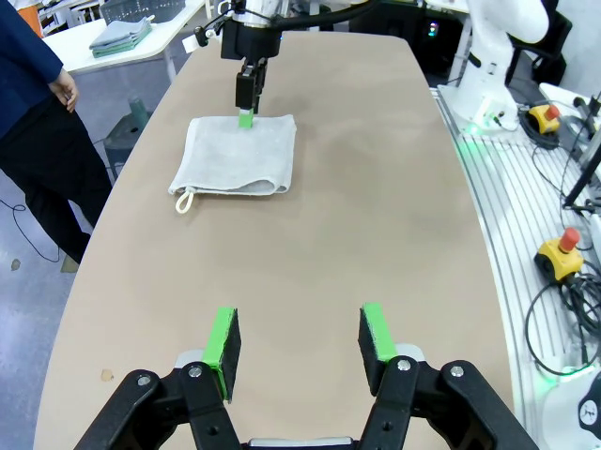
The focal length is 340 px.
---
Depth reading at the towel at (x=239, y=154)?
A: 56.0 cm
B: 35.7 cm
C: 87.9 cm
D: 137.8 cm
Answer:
A
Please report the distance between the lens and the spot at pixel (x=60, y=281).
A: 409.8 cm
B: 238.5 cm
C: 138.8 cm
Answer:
C
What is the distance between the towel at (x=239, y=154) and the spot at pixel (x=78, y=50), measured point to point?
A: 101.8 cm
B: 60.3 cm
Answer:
A
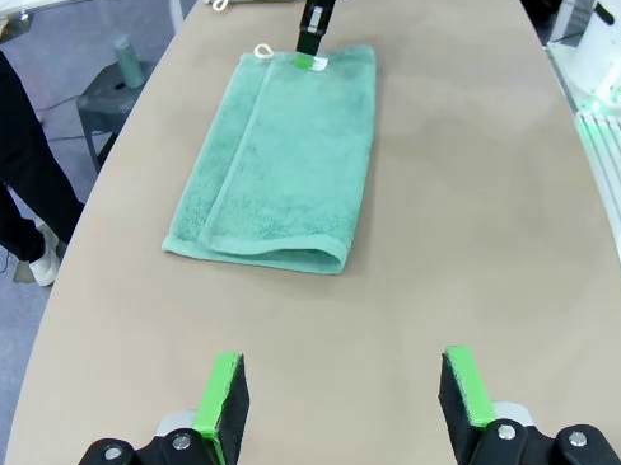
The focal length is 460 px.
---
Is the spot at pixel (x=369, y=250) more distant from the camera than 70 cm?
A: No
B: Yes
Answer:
A
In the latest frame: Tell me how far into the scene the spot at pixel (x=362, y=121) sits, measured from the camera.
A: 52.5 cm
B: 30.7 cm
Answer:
A
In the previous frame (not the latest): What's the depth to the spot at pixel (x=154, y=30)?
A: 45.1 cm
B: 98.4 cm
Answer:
B
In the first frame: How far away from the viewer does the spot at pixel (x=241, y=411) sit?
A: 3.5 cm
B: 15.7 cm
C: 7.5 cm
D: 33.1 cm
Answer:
D
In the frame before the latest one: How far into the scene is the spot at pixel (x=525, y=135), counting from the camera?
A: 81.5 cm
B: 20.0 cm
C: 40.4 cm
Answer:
A
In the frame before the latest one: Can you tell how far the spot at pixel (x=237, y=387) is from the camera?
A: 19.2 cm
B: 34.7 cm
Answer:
B
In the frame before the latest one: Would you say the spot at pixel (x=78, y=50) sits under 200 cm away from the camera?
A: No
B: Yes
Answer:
B
